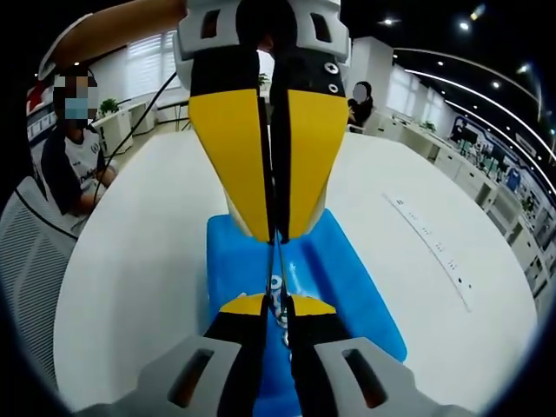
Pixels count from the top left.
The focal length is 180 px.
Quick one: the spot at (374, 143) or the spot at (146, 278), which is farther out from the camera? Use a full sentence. In terms of distance to the camera, between the spot at (146, 278) and the spot at (374, 143) the larger belongs to the spot at (374, 143).
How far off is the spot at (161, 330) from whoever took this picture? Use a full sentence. From the lens, the spot at (161, 330) is about 115 mm away.
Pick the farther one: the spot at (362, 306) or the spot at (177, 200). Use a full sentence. In terms of distance to the camera, between the spot at (362, 306) and the spot at (177, 200) the larger belongs to the spot at (177, 200).
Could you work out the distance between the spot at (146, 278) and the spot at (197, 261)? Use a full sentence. distance from the spot at (146, 278) to the spot at (197, 261) is roughly 65 mm
